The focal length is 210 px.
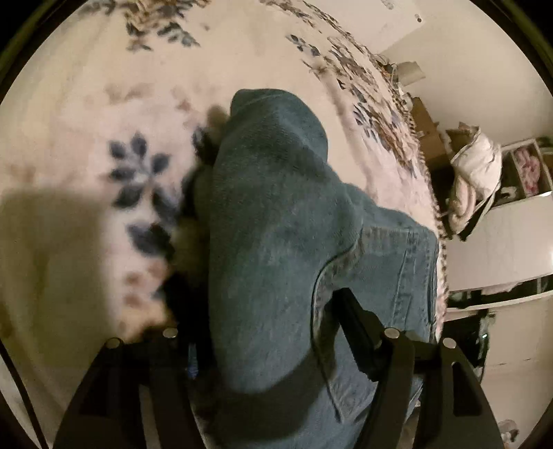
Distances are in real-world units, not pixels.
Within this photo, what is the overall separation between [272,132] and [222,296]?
0.277 ft

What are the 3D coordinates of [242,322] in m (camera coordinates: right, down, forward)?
(-0.015, 0.036, 0.082)

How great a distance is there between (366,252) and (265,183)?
87mm

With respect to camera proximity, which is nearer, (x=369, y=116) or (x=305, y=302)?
(x=305, y=302)

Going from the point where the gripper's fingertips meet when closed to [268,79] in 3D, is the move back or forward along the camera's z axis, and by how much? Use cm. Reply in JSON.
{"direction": "forward", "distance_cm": 5.5}

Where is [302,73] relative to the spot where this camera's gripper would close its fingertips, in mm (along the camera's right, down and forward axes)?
(35, -258, 102)

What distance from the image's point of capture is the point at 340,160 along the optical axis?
0.225 m

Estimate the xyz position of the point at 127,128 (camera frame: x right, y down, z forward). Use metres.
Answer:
(-0.094, -0.067, 0.097)

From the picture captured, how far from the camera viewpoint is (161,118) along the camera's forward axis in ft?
0.368

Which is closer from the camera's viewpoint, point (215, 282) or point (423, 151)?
point (215, 282)

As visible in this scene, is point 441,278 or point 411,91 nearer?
point 441,278

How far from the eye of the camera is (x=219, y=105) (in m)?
0.142

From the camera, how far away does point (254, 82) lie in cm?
17.2

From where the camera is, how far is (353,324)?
0.302 ft

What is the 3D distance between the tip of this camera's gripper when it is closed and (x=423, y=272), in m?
0.176

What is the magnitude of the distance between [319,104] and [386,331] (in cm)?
26.1

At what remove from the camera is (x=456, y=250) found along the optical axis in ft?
5.968

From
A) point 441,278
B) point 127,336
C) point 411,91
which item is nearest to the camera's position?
point 127,336

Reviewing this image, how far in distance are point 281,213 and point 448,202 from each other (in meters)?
1.671

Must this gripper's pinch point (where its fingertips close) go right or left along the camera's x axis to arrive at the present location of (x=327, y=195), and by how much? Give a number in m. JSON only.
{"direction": "right", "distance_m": 0.028}

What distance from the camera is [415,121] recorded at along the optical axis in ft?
3.786

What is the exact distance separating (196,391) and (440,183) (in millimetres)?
1852

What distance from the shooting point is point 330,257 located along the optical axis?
0.114m

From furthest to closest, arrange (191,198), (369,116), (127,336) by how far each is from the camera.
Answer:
(369,116) → (191,198) → (127,336)

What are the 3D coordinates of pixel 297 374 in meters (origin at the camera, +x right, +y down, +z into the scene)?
(0.010, 0.069, 0.088)

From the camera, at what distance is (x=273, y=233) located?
3.72 inches

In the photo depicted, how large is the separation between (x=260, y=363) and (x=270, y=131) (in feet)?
0.372
